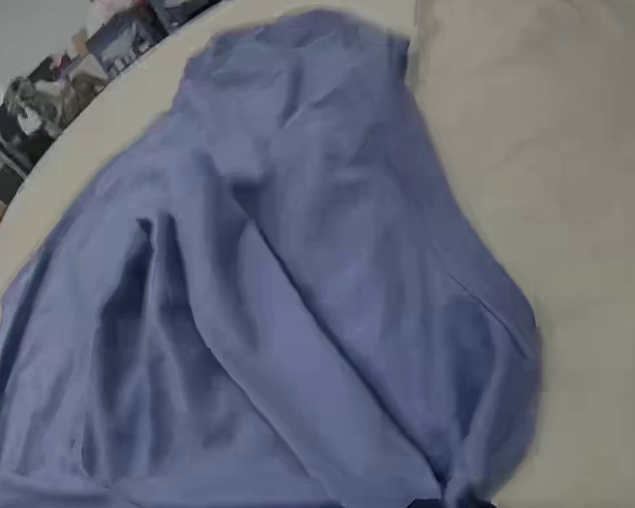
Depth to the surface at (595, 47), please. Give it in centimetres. Approx. 20.2 centimetres
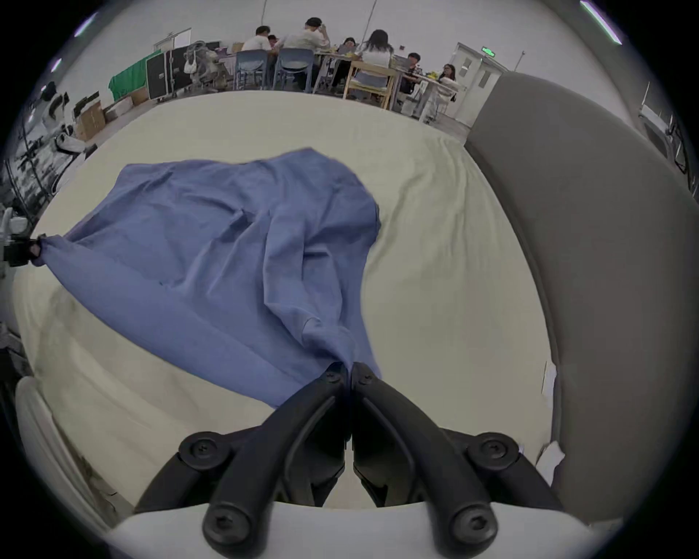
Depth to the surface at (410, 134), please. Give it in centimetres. Approx. 63.1 centimetres
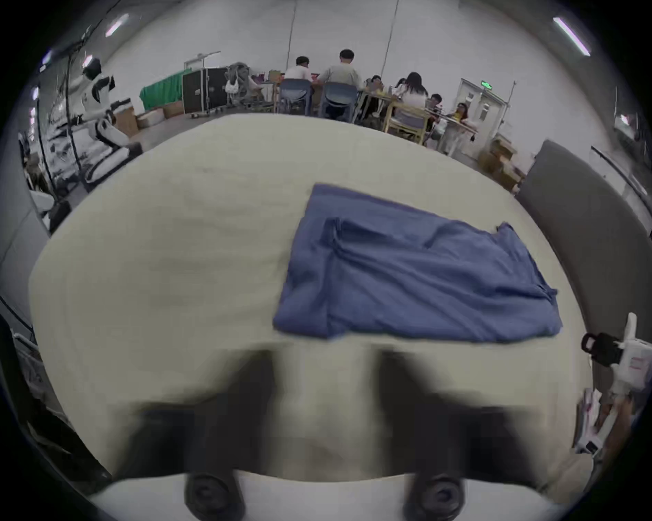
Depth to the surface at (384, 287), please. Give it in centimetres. Approx. 25.3 centimetres
